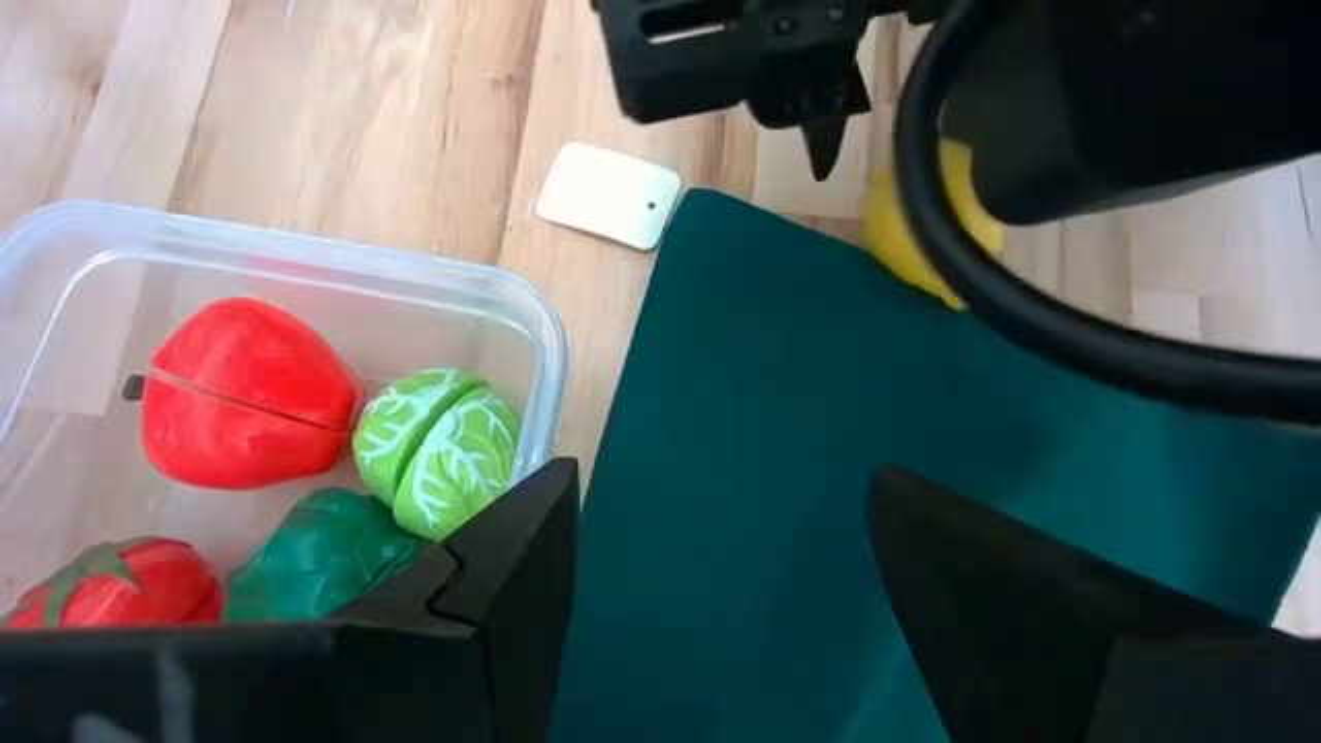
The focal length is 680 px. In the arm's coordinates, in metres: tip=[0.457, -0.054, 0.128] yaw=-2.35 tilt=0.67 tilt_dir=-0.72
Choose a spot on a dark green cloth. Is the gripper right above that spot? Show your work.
Dark green cloth: at (764, 413)
Where the gripper would land: (703, 545)
Error right in the image ≈ 0.021 m
Error up in the image ≈ 0.044 m
Image right, in the arm's axes = (cos(yaw), sin(yaw)) = (cos(-2.35), sin(-2.35)) = (-0.703, -0.711)
Image up, in the arm's axes = (-sin(yaw), cos(yaw)) = (0.711, -0.703)
Move = error right × image right + error up × image up = 0.021 × (-0.703, -0.711) + 0.044 × (0.711, -0.703) = (0.017, -0.046) m
Goal = tip + move = (0.457, -0.054) + (0.017, -0.046) = (0.474, -0.100) m
Distance to move = √(0.017² + (-0.046)²) = 0.049 m
Lined up (within 0.02 m)? 0.049 ≥ 0.02, so no
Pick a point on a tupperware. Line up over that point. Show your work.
Tupperware: at (541, 333)
Where the gripper would land: (703, 545)
Error right in the image ≈ -0.042 m
Error up in the image ≈ 0.048 m
Image right, in the arm's axes = (cos(yaw), sin(yaw)) = (cos(-2.35), sin(-2.35)) = (-0.703, -0.711)
Image up, in the arm's axes = (-sin(yaw), cos(yaw)) = (0.711, -0.703)
Move = error right × image right + error up × image up = -0.042 × (-0.703, -0.711) + 0.048 × (0.711, -0.703) = (0.064, -0.004) m
Goal = tip + move = (0.457, -0.054) + (0.064, -0.004) = (0.521, -0.058) m
Distance to move = √(0.064² + (-0.004)²) = 0.064 m
Lined up already (within 0.02 m)? 0.064 ≥ 0.02, so no
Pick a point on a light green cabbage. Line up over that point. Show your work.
Light green cabbage: at (438, 448)
Where the gripper would land: (703, 545)
Error right in the image ≈ -0.076 m
Error up in the image ≈ 0.023 m
Image right, in the arm's axes = (cos(yaw), sin(yaw)) = (cos(-2.35), sin(-2.35)) = (-0.703, -0.711)
Image up, in the arm's axes = (-sin(yaw), cos(yaw)) = (0.711, -0.703)
Move = error right × image right + error up × image up = -0.076 × (-0.703, -0.711) + 0.023 × (0.711, -0.703) = (0.070, 0.038) m
Goal = tip + move = (0.457, -0.054) + (0.070, 0.038) = (0.527, -0.016) m
Distance to move = √(0.070² + 0.038²) = 0.080 m
Lined up already (within 0.02 m)? 0.080 ≥ 0.02, so no
